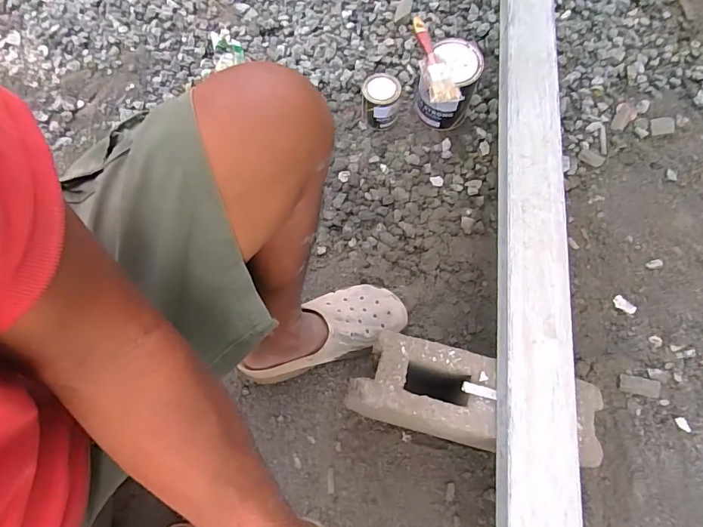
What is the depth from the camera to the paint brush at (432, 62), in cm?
79.2
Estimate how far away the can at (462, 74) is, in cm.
85.1
